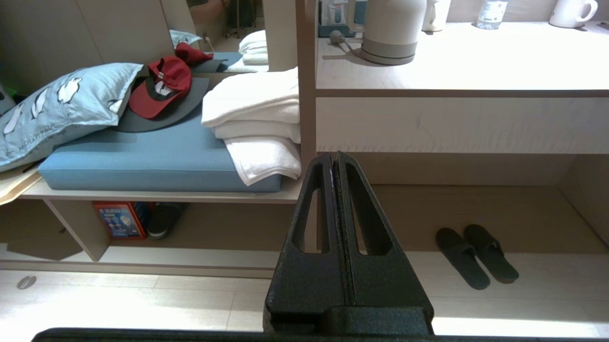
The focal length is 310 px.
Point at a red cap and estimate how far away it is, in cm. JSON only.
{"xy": [163, 88], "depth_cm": 107.5}
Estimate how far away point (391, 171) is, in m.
1.455
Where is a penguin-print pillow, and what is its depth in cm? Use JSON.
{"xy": [73, 106], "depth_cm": 89.3}
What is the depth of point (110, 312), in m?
1.091
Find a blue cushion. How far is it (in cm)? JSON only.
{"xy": [172, 158], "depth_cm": 89.9}
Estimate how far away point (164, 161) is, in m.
0.892
